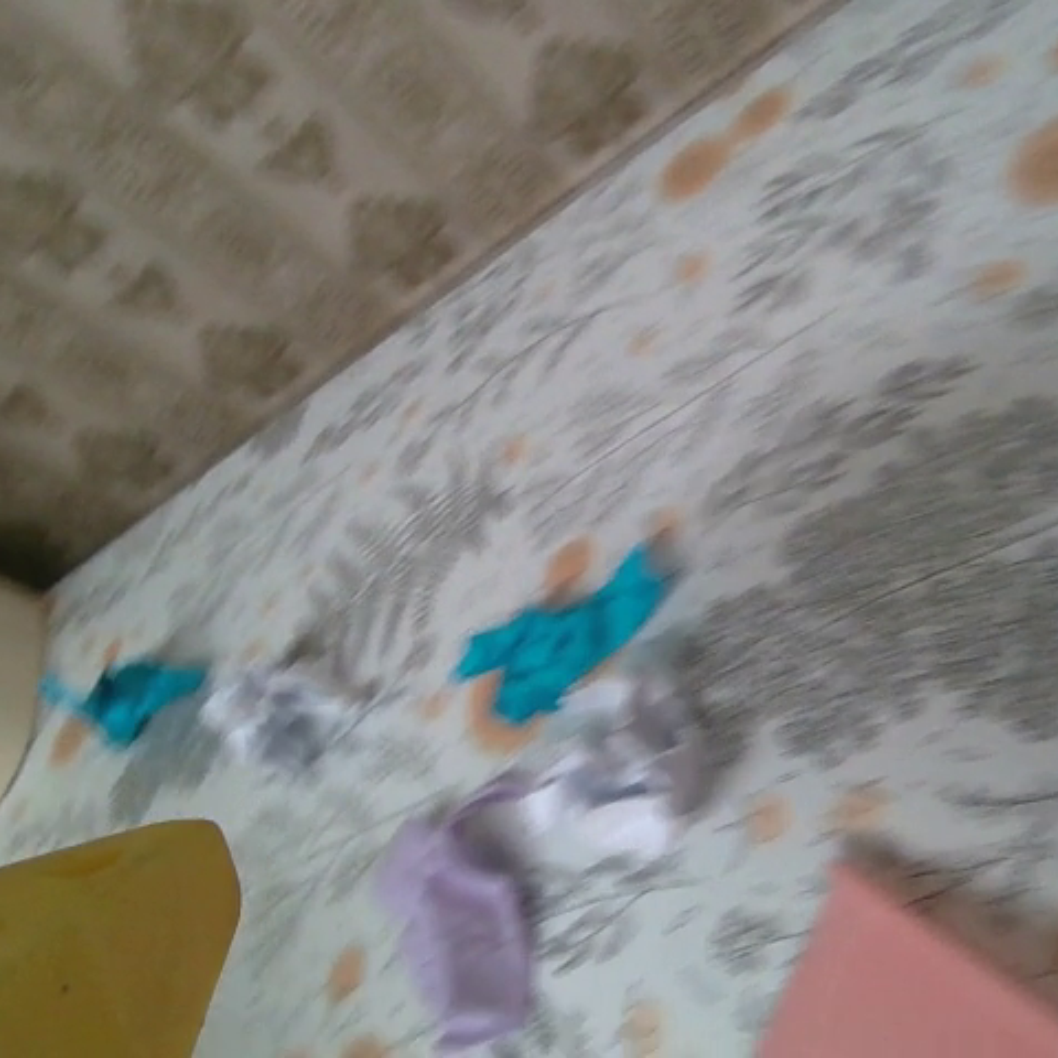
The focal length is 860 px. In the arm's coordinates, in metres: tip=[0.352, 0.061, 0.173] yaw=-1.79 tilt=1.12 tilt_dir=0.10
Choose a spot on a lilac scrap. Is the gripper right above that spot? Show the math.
Lilac scrap: at (457, 915)
Spot straight below the gripper: (1030, 975)
Offset right in the picture: about -0.165 m
Offset up in the picture: about 0.028 m
Picture right, in the arm's axes = (cos(yaw), sin(yaw)) = (cos(-1.79), sin(-1.79)) = (-0.217, -0.976)
Picture up, in the arm's axes = (-sin(yaw), cos(yaw)) = (0.976, -0.217)
Move = offset right * picture right + offset up * picture up = -0.165 * (-0.217, -0.976) + 0.028 * (0.976, -0.217) = (0.063, 0.155) m
New position = tip + move = (0.352, 0.061) + (0.063, 0.155) = (0.415, 0.216) m
Distance to move = sqrt(0.063^2 + 0.155^2) = 0.167 m
Lined up (within 0.02 m)? 0.167 >= 0.02, so no
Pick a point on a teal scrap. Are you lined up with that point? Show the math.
Teal scrap: at (565, 640)
Spot straight below the gripper: (1030, 975)
Offset right in the picture: about -0.123 m
Offset up in the picture: about 0.113 m
Picture right, in the arm's axes = (cos(yaw), sin(yaw)) = (cos(-1.79), sin(-1.79)) = (-0.217, -0.976)
Picture up, in the arm's axes = (-sin(yaw), cos(yaw)) = (0.976, -0.217)
Move = offset right * picture right + offset up * picture up = -0.123 * (-0.217, -0.976) + 0.113 * (0.976, -0.217) = (0.137, 0.096) m
New position = tip + move = (0.352, 0.061) + (0.137, 0.096) = (0.489, 0.157) m
Distance to move = sqrt(0.137^2 + 0.096^2) = 0.167 m
Lined up (within 0.02 m)? 0.167 >= 0.02, so no
